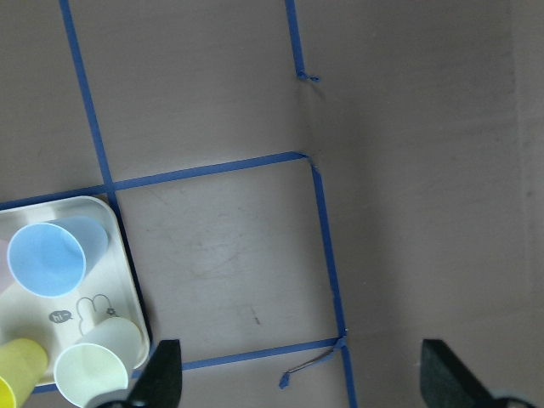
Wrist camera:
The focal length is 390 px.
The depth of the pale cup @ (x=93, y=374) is 45.9 cm.
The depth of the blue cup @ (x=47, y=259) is 43.5 cm.
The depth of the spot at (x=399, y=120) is 44.8 cm.
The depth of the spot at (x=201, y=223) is 46.7 cm.
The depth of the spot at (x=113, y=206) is 46.3 cm.
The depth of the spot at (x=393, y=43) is 43.2 cm.
